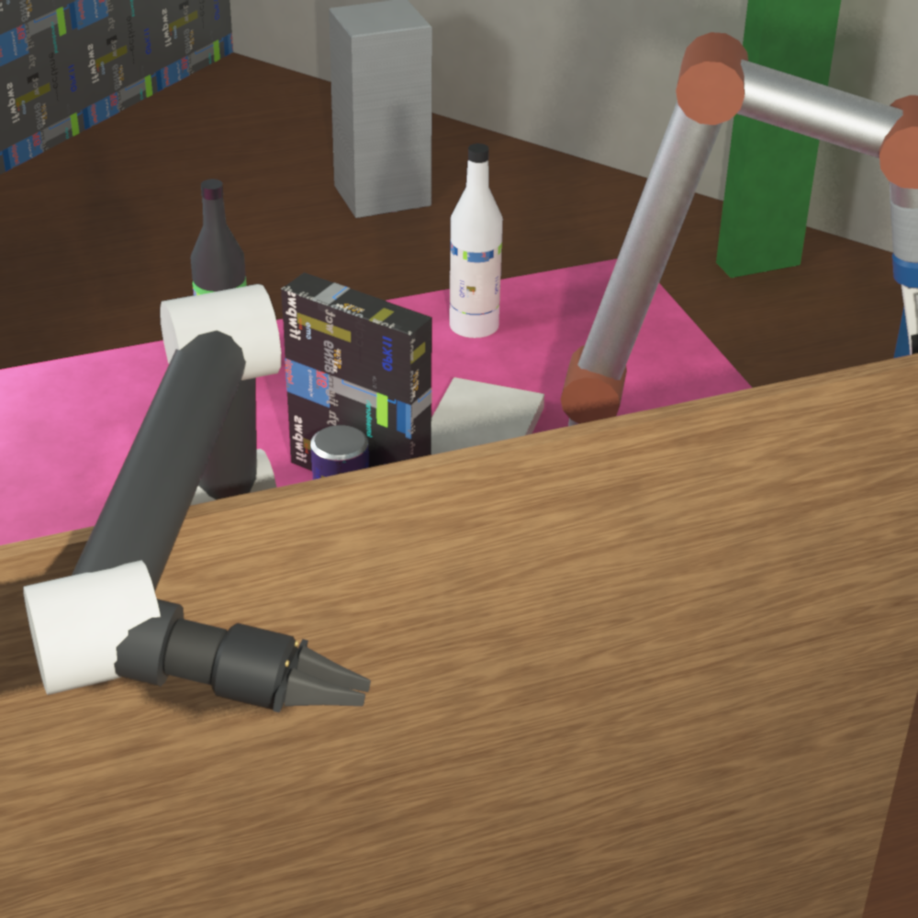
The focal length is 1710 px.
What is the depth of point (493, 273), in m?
2.565
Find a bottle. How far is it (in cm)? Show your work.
Position in the image: (475, 252)
Edge pixels: (451, 240), (501, 240)
Span in pixels = 501 − 451 = 50 px
Physical span ≈ 7.5 cm
Distance from the camera = focal length × physical span ÷ span in pixels = 1710 × 7.5 ÷ 50 = 256.5 cm
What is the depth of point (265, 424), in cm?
243.1
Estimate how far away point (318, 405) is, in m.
2.267
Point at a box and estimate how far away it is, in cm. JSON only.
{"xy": [356, 370], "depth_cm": 219.3}
